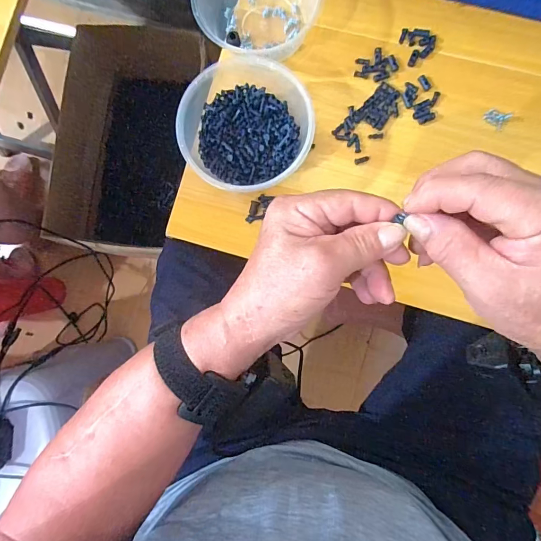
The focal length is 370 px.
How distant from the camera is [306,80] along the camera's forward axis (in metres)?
0.436

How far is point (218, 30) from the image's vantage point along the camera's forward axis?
0.444 meters

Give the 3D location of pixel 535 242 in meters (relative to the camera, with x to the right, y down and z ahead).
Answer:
(0.127, -0.014, 0.178)

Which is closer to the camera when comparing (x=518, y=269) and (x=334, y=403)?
(x=518, y=269)

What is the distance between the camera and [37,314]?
944 millimetres

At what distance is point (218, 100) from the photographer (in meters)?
0.421

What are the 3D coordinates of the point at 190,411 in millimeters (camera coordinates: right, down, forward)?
(-51, 90, 237)

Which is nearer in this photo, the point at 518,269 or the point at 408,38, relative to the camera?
the point at 518,269

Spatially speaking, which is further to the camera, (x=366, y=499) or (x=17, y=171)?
(x=17, y=171)

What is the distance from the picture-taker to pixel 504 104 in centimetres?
41.6

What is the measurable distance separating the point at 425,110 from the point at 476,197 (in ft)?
0.946

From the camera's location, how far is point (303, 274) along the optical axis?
20.9 centimetres

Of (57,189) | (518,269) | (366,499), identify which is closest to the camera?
(518,269)

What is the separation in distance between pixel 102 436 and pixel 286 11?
480mm

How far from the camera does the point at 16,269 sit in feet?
3.317

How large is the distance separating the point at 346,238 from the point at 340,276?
0.024 m

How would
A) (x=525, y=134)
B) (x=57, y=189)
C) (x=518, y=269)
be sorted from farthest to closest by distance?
(x=57, y=189) > (x=525, y=134) > (x=518, y=269)

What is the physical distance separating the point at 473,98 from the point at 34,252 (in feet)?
3.393

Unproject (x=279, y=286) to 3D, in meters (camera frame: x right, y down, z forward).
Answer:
(0.005, 0.009, 0.213)

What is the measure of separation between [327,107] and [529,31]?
0.805 feet

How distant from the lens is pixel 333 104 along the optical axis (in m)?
0.434

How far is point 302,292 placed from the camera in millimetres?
211

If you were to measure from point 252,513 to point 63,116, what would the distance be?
88.8cm
